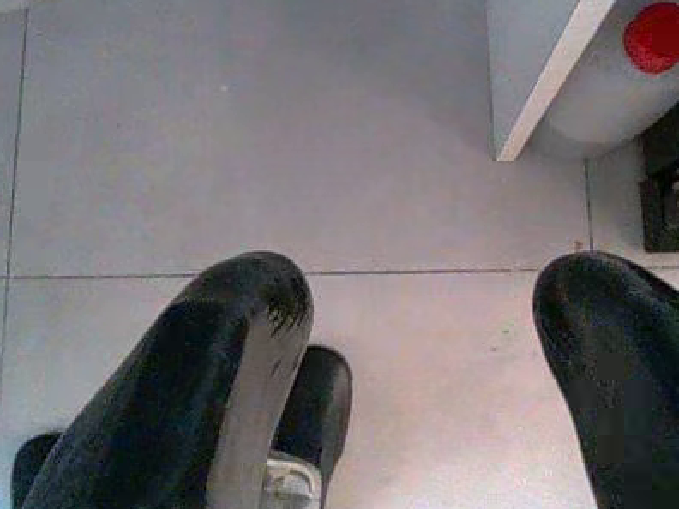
Which has the larger depth value, the red-capped jug seen at (633,62) or pixel (331,269)?
[A] pixel (331,269)
[B] the red-capped jug seen at (633,62)
Answer: [A] pixel (331,269)
How far off is pixel (264,326) from whoever took this picture?
[A] 3.9 cm
[B] 39.2 cm
[C] 18.2 cm
[D] 8.4 cm
Answer: [D] 8.4 cm
How far does the camera sit from pixel (474,352)?
[A] 33.1 cm
[B] 66.3 cm
[C] 46.9 cm
Answer: [B] 66.3 cm
Depth estimate for pixel (494,350), please.
[A] 98.9 cm
[B] 147.9 cm
[C] 44.2 cm
[D] 66.1 cm
Answer: [D] 66.1 cm
Work out how far pixel (227,21) is from the camera's viewpoint.
[A] 72.1 cm
[B] 269.9 cm
[C] 139.5 cm
[D] 37.2 cm
Answer: [A] 72.1 cm
If I'm looking through this camera, how far away is pixel (186,95)?
[A] 142.6 cm
[B] 72.0 cm
Answer: [B] 72.0 cm
How far does the camera sit from pixel (232,57)?
[A] 41.2 cm
[B] 71.6 cm
Answer: [B] 71.6 cm
How far is the red-capped jug seen at (633,62) to pixel (264,326)?
[A] 211.3 cm
[B] 45.2 cm
[C] 20.9 cm
[D] 97.7 cm
Answer: [B] 45.2 cm
